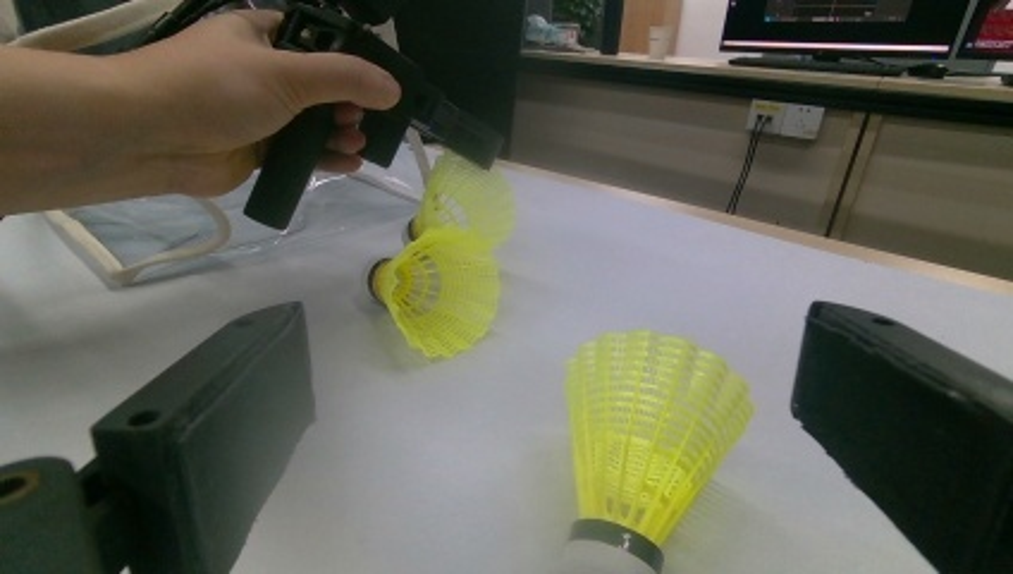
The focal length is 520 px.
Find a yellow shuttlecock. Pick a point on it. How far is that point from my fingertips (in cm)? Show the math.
Where the fingertips would meet: at (547, 316), depth: about 11.2 cm
Yellow shuttlecock: at (464, 194), depth: about 32.3 cm
Forward = object depth - fingertip depth = 32.3 - 11.2 = 21.1 cm
Right of the fingertips: about -3.5 cm
Down from the fingertips: about -6.3 cm
Distance = sqrt(forward^2 + right^2 + down^2) = sqrt(21.1^2 + (-3.5)^2 + (-6.3)^2) = 22.3 cm
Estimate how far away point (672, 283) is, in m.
0.344
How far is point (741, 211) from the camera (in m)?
1.504
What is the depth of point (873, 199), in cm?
130.7
